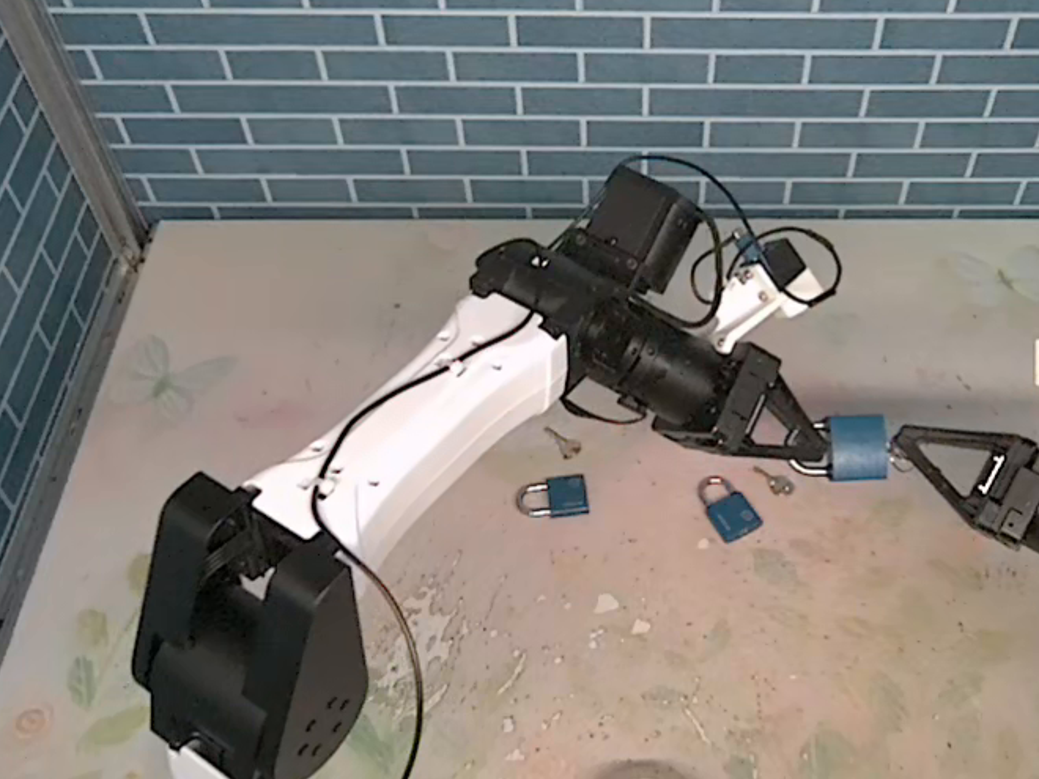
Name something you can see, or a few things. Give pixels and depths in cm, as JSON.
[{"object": "blue padlock", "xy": [734, 516], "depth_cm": 100.1}]
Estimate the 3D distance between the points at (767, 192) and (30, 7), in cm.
72.6
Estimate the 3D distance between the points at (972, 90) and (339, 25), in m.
0.609
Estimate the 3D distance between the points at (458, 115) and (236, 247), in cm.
28.8
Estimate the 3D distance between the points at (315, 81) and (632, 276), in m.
0.576
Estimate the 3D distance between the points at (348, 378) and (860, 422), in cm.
54.3
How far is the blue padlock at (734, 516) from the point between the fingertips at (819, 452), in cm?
23.3
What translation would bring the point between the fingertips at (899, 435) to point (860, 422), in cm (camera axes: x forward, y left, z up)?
-0.4, 2.8, 0.9
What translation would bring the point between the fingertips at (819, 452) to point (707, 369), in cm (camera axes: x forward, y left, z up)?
-5.0, 7.9, 5.8
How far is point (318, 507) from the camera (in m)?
0.516
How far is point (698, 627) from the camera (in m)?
0.952
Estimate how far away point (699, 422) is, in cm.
72.7
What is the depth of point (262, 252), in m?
1.235
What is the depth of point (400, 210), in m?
1.262
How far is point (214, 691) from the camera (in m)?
0.519
